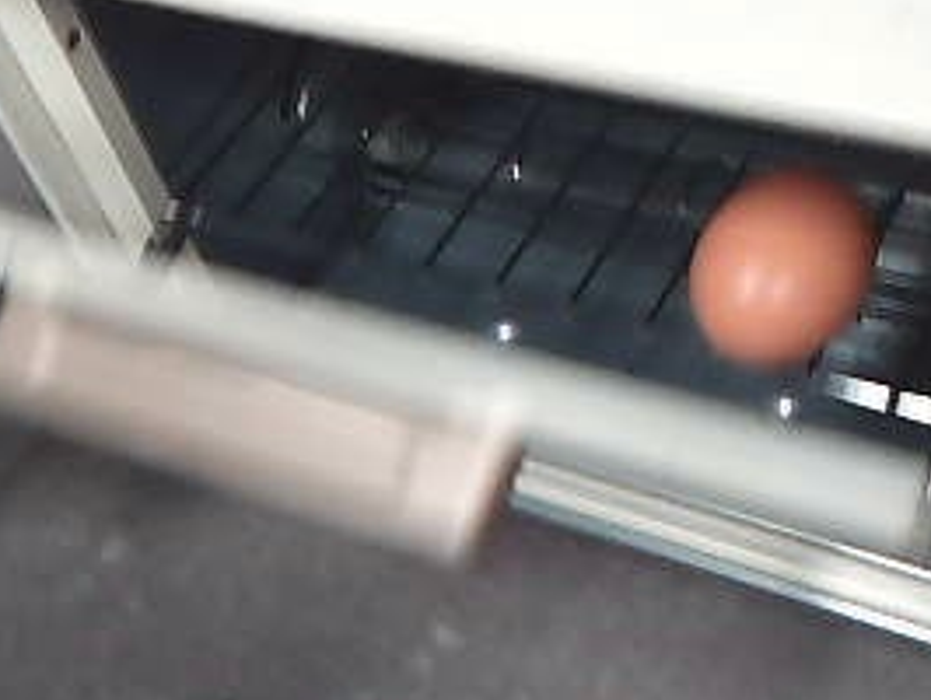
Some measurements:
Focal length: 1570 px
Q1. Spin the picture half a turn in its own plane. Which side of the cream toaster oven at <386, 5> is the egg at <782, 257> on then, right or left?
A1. left

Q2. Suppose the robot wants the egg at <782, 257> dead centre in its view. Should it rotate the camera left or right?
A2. right

